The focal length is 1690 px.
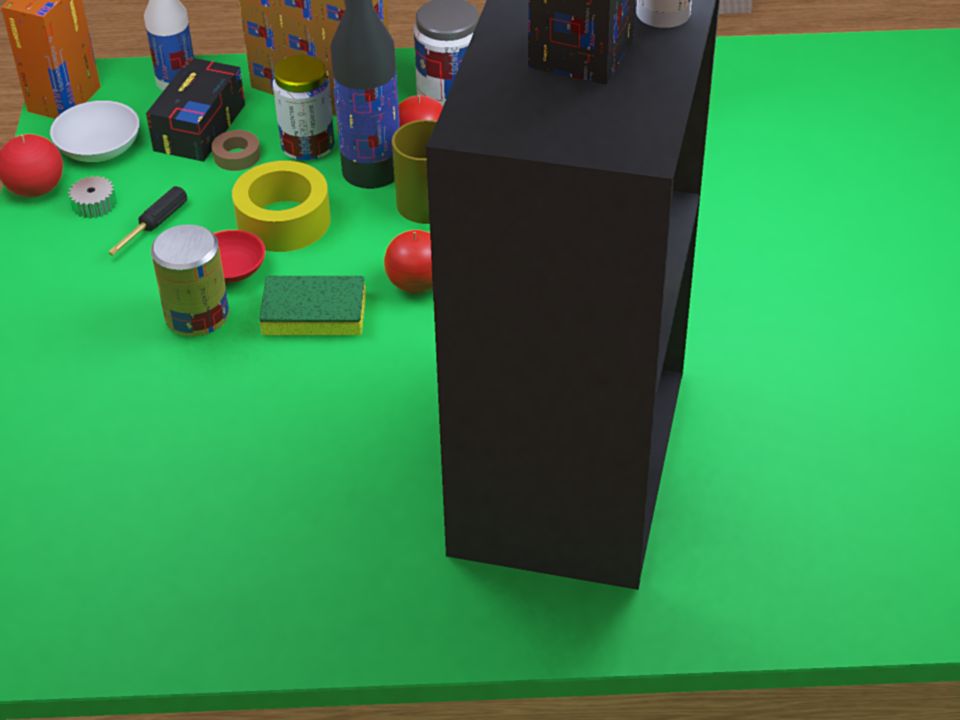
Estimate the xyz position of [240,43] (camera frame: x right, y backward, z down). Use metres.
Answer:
(-0.558, -3.934, -0.737)

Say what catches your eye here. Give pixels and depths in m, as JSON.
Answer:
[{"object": "gear", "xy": [92, 197], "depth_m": 2.056}, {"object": "box", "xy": [51, 54], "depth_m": 2.126}]

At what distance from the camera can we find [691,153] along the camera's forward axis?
1.637 meters

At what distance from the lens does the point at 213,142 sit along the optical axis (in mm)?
2135

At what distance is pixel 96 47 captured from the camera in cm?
393.2

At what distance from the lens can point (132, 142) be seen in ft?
7.001

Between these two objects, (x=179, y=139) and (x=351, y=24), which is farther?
(x=179, y=139)

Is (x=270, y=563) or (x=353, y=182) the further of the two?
(x=353, y=182)

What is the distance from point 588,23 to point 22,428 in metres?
0.823

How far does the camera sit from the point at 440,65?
2.136m

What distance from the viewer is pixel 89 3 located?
406.4cm

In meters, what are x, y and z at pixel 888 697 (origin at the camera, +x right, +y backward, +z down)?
(0.638, -2.642, 0.527)

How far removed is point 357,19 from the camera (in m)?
1.944

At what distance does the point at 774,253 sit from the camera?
1998 millimetres

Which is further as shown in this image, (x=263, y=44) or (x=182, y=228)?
(x=263, y=44)

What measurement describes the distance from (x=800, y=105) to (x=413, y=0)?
2007mm

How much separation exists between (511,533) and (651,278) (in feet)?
1.226

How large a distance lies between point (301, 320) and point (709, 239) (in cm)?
50.0
